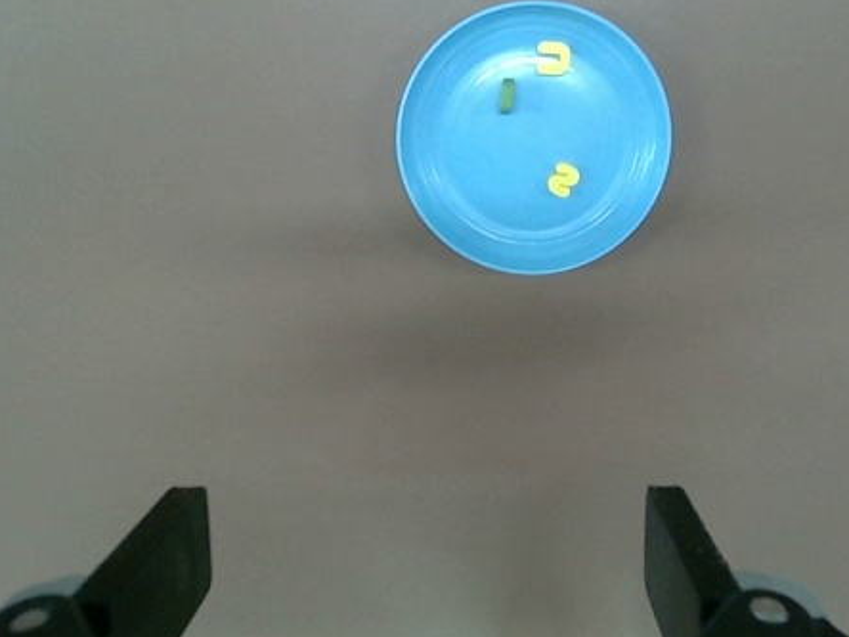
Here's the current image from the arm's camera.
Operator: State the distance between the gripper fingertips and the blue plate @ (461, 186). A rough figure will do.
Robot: My estimate: 41 cm.
